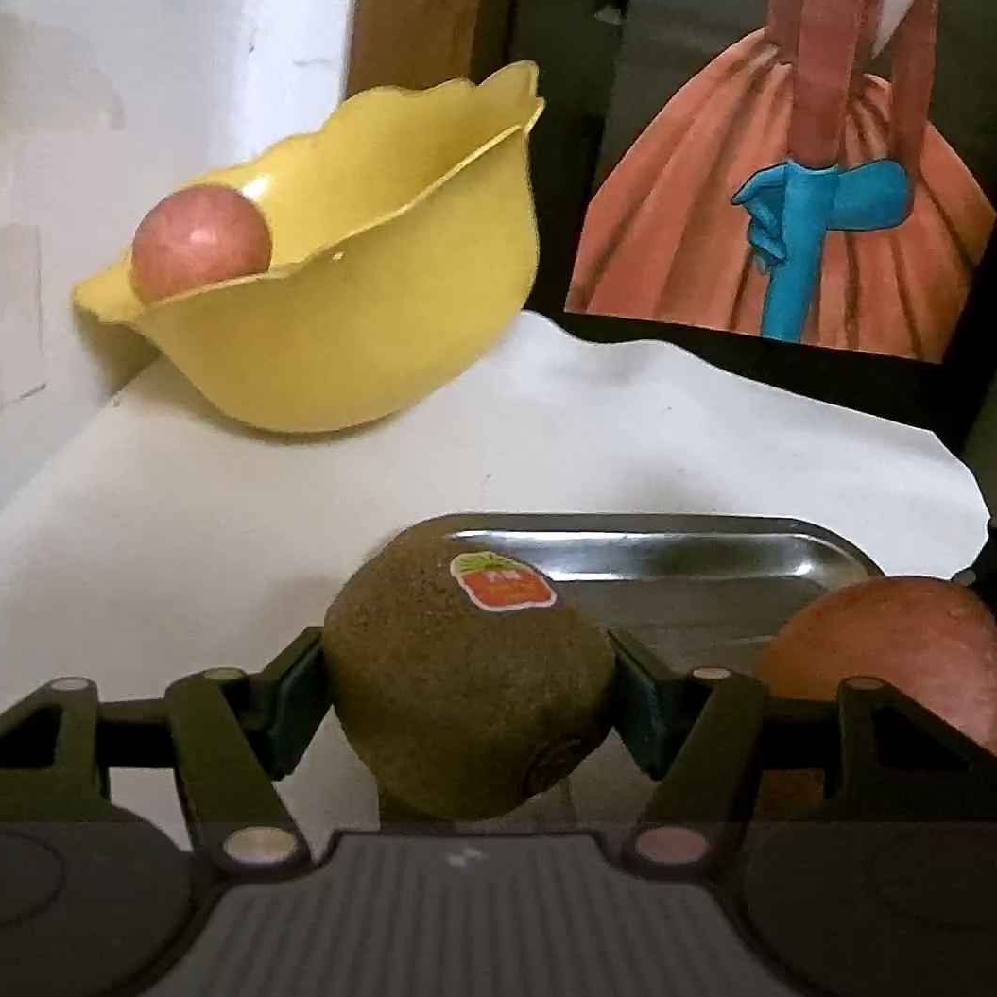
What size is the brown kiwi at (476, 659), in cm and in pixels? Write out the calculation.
Real size ~ 5.0 cm
Opposite edges: (368, 768), (551, 585)
Size in pixels = sqrt((551 - 368)**2 + (768 - 585)**2) = 259 px
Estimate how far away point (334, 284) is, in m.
0.215
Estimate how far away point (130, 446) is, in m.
0.284
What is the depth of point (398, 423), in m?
0.330
